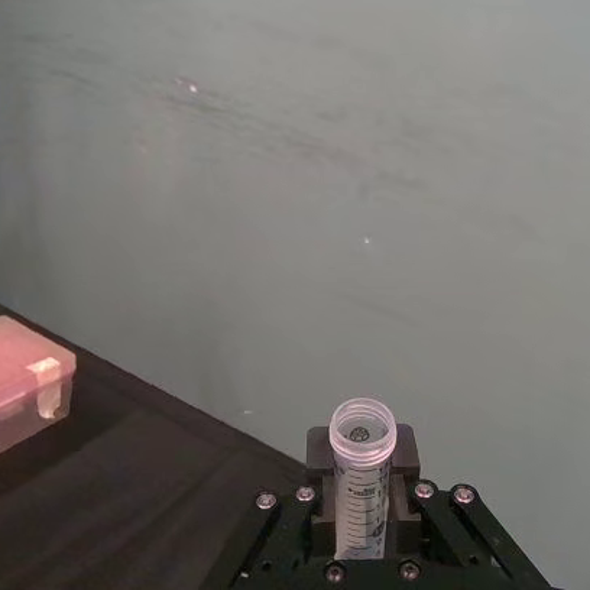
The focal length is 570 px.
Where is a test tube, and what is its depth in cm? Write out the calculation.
Position in the image: (363, 431)
Endpoints: (336, 478), (388, 478)
Apparent size = 388 - 336 = 52 px
Real size ~ 1.3 cm
Distance = focal length * real size / apparent size = 570 * 1.3 / 52 = 14.2 cm
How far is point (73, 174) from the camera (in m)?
0.920
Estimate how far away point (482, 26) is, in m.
0.622
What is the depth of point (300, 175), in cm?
76.0
